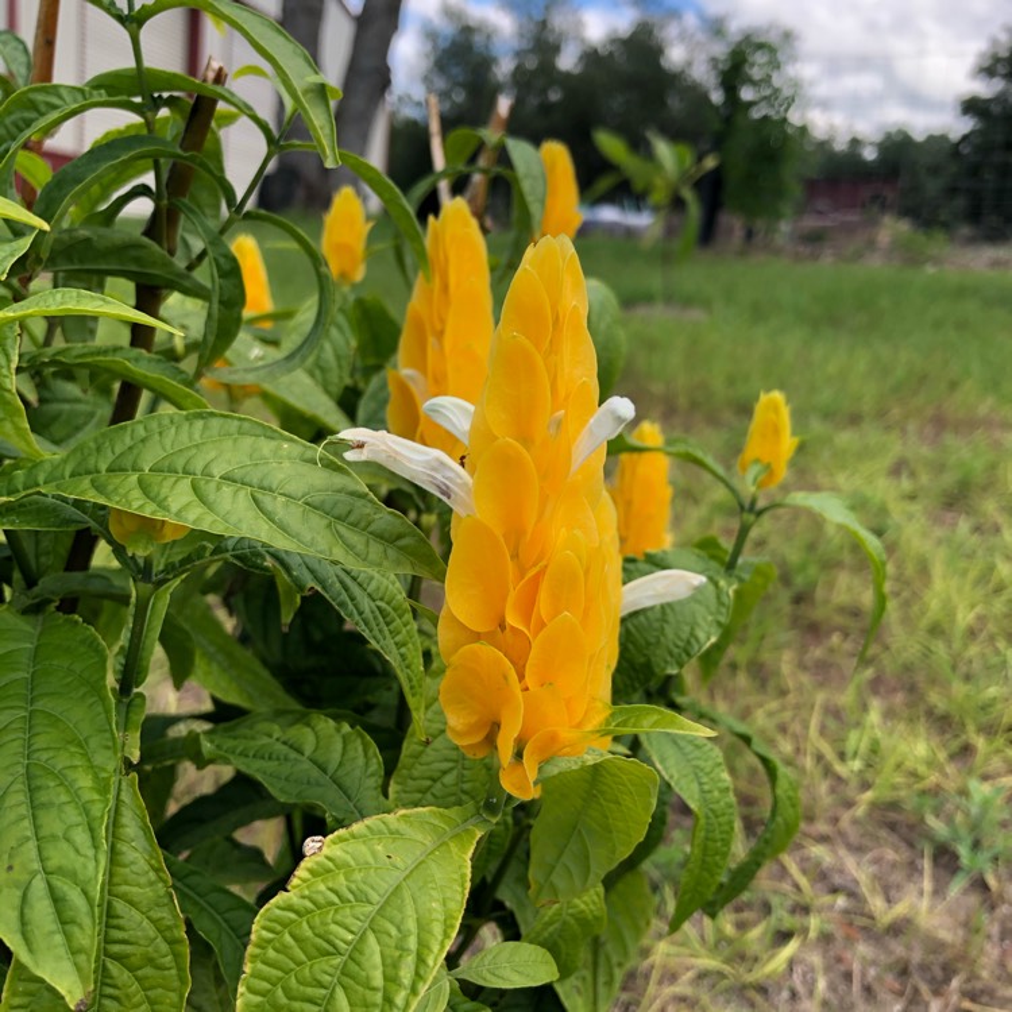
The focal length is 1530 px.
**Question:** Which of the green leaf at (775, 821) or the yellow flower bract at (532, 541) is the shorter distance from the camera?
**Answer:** The yellow flower bract.

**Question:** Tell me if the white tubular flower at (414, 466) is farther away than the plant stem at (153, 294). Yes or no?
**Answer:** No.

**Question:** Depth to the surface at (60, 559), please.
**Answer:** 37.6 centimeters.

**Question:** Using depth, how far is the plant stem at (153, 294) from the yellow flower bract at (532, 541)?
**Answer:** 13.8 centimeters.

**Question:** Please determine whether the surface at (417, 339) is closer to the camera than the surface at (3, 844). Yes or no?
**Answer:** No.

